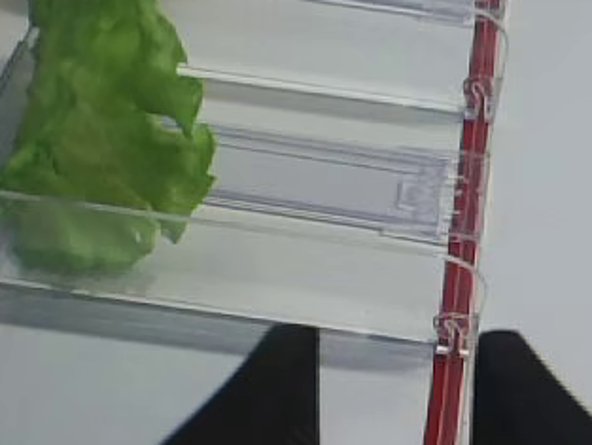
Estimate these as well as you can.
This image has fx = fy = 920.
Say which is nearer to the lens: the spot at [17, 23] or the spot at [572, 180].
spot at [572, 180]
Is the spot at [432, 105] more in the foreground than the spot at [69, 249]? Return a boolean.
False
Would you say the spot at [38, 262] or the spot at [258, 404] is farther from the camera?
spot at [38, 262]
distance from camera to the spot at [428, 125]? Measure in millimetres. Leave out the unit.
369
